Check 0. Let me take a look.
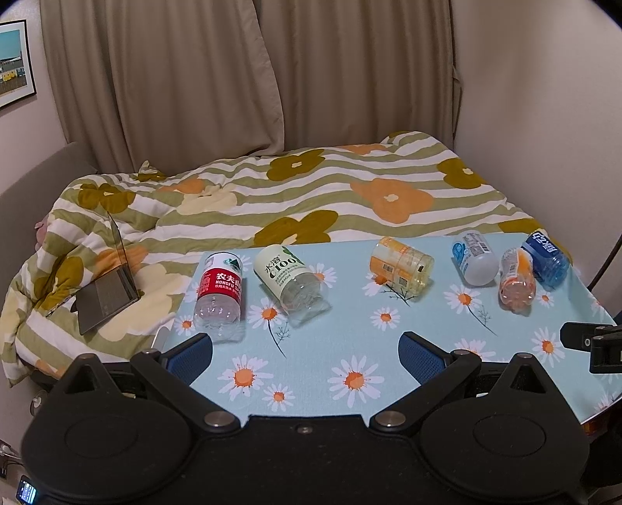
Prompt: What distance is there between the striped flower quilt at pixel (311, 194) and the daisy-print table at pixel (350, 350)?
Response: 71.5 centimeters

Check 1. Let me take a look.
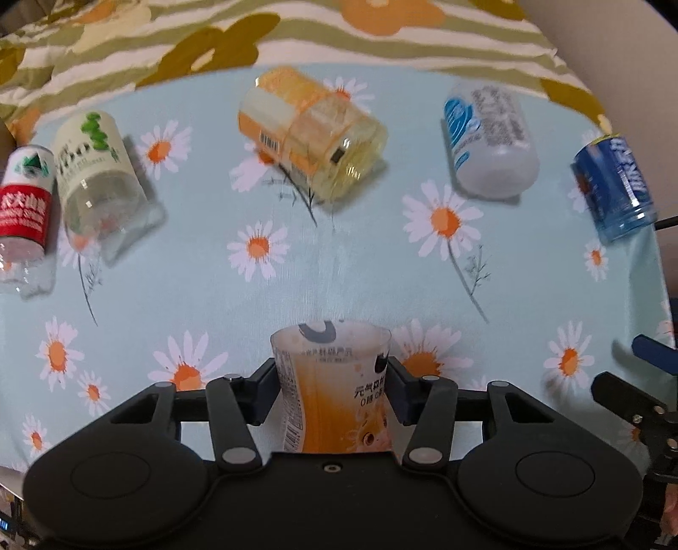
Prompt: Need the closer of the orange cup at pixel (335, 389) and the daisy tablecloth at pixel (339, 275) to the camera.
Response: the orange cup

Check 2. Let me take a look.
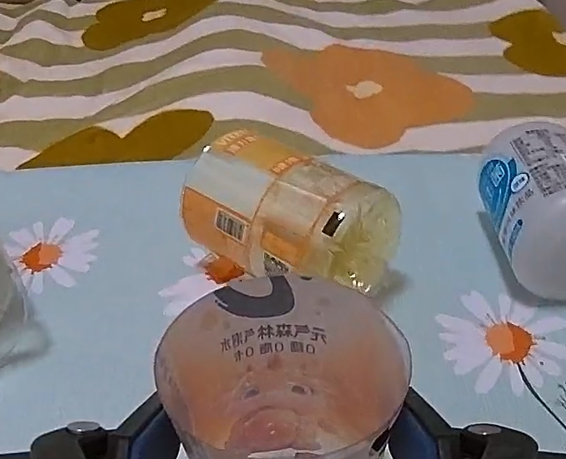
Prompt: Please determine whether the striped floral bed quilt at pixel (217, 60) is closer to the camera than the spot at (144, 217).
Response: no

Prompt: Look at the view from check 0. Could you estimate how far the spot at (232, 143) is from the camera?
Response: 135.4 centimeters

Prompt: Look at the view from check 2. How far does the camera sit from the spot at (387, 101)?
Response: 81.7 centimeters

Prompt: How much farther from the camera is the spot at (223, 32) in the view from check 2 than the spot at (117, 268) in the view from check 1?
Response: 70.0 centimeters

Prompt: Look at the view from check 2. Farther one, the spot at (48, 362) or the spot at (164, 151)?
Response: the spot at (164, 151)

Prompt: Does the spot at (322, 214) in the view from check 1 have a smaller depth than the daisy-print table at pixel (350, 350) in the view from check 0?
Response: yes

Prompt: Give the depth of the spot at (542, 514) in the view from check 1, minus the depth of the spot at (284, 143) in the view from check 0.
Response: -134.8 centimeters

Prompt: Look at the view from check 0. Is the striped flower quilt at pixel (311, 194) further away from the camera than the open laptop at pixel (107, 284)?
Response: yes

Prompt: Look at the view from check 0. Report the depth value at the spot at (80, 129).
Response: 115.2 centimeters

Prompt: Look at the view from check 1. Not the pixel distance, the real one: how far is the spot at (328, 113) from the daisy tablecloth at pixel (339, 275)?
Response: 9.9 centimeters

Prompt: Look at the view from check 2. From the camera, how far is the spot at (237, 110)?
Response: 72.0 centimeters

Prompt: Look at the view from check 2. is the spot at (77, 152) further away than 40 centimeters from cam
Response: yes

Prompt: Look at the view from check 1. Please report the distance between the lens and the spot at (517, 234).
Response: 20.8 centimeters

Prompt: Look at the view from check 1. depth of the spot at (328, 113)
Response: 15.2 centimeters

